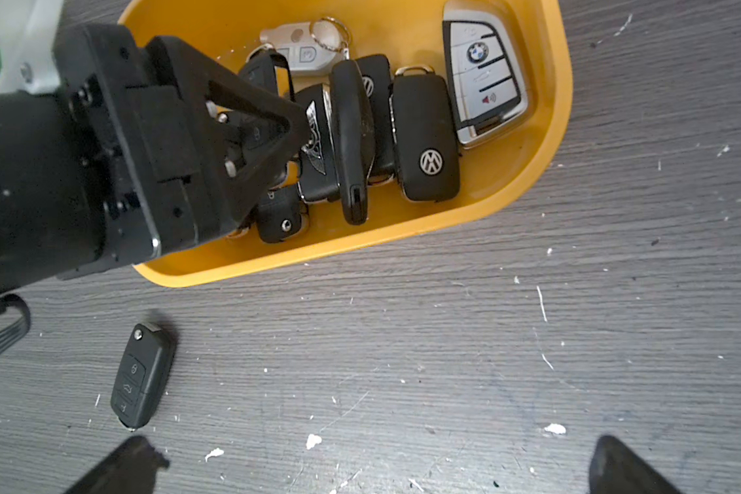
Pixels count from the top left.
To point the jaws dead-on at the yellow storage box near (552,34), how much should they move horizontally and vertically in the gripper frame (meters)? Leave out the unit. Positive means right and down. [+0.062, -0.067]
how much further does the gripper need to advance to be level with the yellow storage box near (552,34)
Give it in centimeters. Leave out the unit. 11.5
